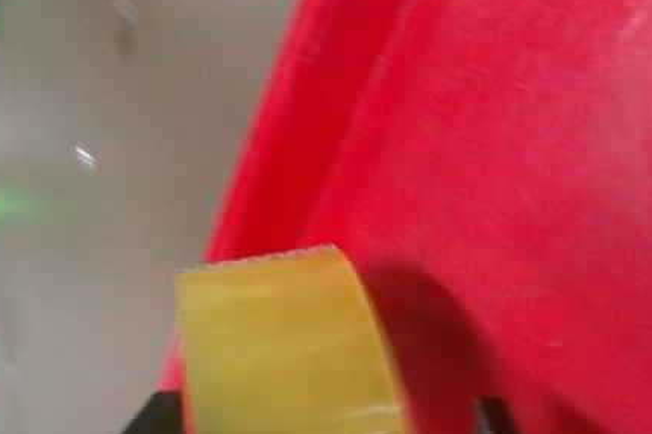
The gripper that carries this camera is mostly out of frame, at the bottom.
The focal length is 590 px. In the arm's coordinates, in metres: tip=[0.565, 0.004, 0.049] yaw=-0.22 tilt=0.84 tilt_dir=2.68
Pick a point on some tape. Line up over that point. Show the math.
Tape: at (294, 413)
Spot straight below the gripper: (448, 385)
Offset right in the image ≈ 0.023 m (measured in the arm's xy plane; from this camera angle, the point appears left of the landing spot)
Offset up in the image ≈ 0.011 m (measured in the arm's xy plane; from this camera angle, the point appears below the landing spot)
Image right, in the arm's axes = (cos(yaw), sin(yaw)) = (cos(-0.22), sin(-0.22)) = (0.976, -0.218)
Image up, in the arm's axes = (-sin(yaw), cos(yaw)) = (0.218, 0.976)
Move = offset right * image right + offset up * image up = 0.023 * (0.976, -0.218) + 0.011 * (0.218, 0.976) = (0.025, 0.006) m
Goal = tip + move = (0.565, 0.004) + (0.025, 0.006) = (0.590, 0.010) m
Length of the move = sqrt(0.025^2 + 0.006^2) = 0.026 m
Lined up before the move (within 0.02 m)? 0.026 >= 0.02, so no
